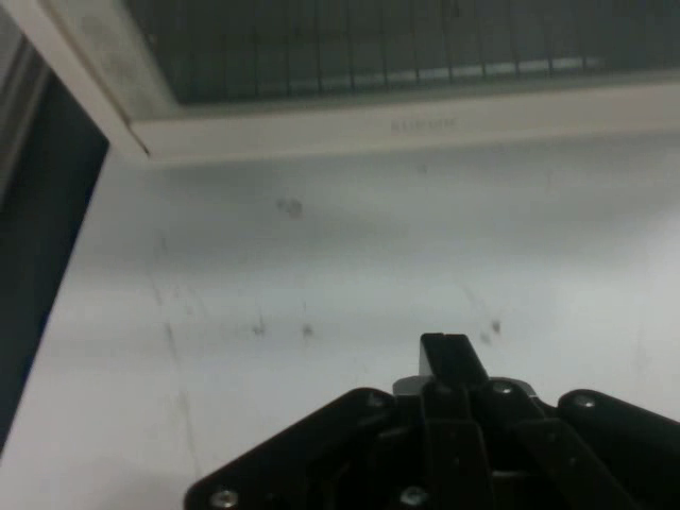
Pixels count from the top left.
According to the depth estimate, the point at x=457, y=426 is 0.116 m from the camera.
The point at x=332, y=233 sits 0.469 m from the camera.
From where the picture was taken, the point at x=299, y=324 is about 0.448 m away.
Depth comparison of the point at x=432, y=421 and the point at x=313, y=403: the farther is the point at x=313, y=403.
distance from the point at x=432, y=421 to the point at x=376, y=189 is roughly 0.369 m
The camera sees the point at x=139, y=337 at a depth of 0.452 m.
